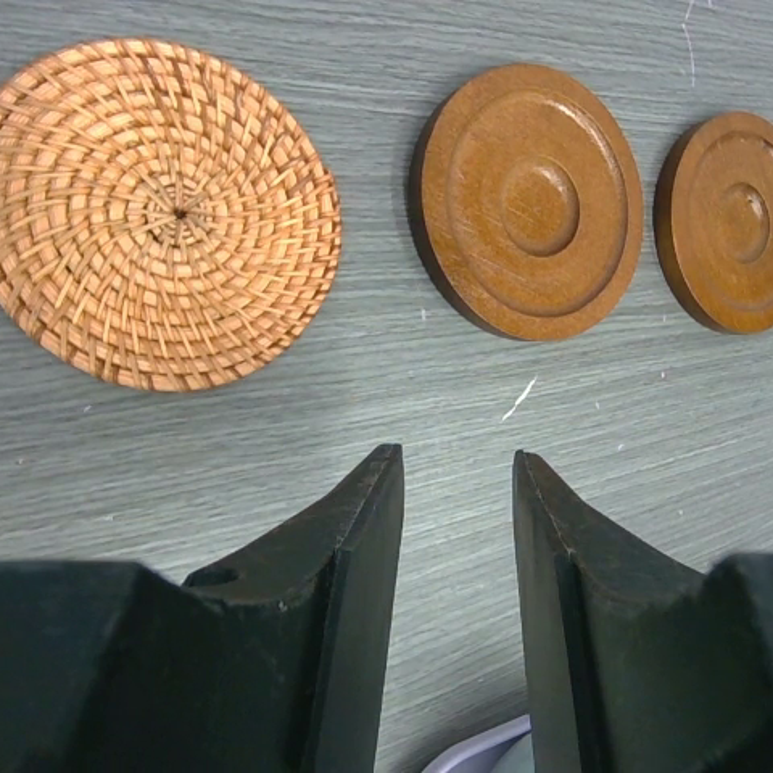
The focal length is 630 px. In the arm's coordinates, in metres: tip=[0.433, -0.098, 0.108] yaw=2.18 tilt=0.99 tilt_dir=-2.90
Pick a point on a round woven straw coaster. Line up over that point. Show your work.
Round woven straw coaster: pixel (153, 226)
Going straight down, the gripper lands at: (337, 439)
Offset right in the image ≈ -0.062 m
Offset up in the image ≈ 0.067 m
Image right, in the arm's axes = (cos(yaw), sin(yaw)) = (cos(2.18), sin(2.18)) = (-0.572, 0.820)
Image up, in the arm's axes = (-sin(yaw), cos(yaw)) = (-0.820, -0.572)
Move = offset right × image right + offset up × image up = -0.062 × (-0.572, 0.820) + 0.067 × (-0.820, -0.572) = (-0.019, -0.089) m
Target = tip + move = (0.433, -0.098) + (-0.019, -0.089) = (0.414, -0.187) m
Distance to move = √((-0.019)² + (-0.089)²) = 0.091 m
Lined up before the move (within 0.02 m)? 0.091 ≥ 0.02, so no
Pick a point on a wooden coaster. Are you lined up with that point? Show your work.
Wooden coaster: pixel (525, 192)
Going straight down, the gripper lands at: (337, 439)
Offset right in the image ≈ 0.072 m
Offset up in the image ≈ 0.098 m
Image right, in the arm's axes = (cos(yaw), sin(yaw)) = (cos(2.18), sin(2.18)) = (-0.572, 0.820)
Image up, in the arm's axes = (-sin(yaw), cos(yaw)) = (-0.820, -0.572)
Move = offset right × image right + offset up × image up = 0.072 × (-0.572, 0.820) + 0.098 × (-0.820, -0.572) = (-0.122, 0.003) m
Target = tip + move = (0.433, -0.098) + (-0.122, 0.003) = (0.311, -0.095) m
Distance to move = √((-0.122)² + 0.003²) = 0.122 m
Lined up (within 0.02 m)? 0.122 ≥ 0.02, so no
